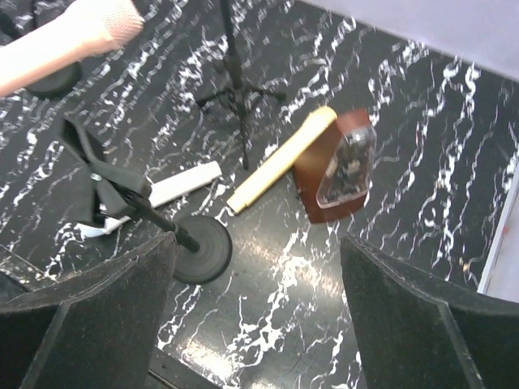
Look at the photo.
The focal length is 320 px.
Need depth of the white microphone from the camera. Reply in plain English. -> Seen from the camera, the white microphone lies at a depth of 27.8 cm.
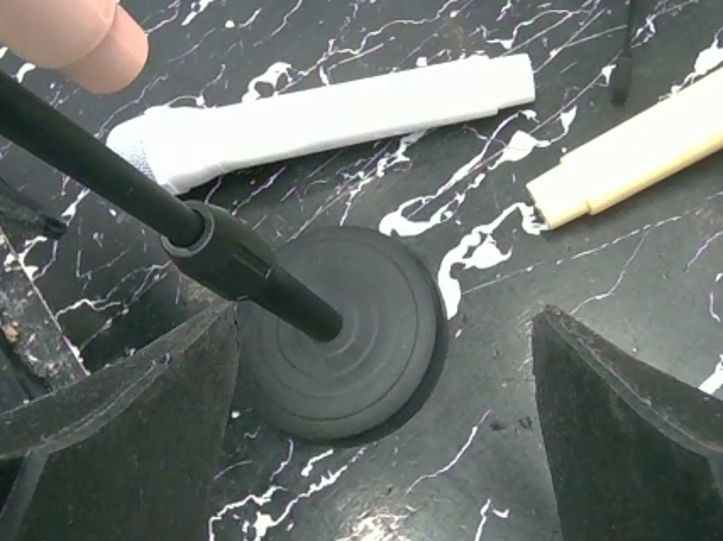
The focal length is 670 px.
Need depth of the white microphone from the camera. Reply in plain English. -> Seen from the camera, the white microphone lies at a depth of 35.4 cm.
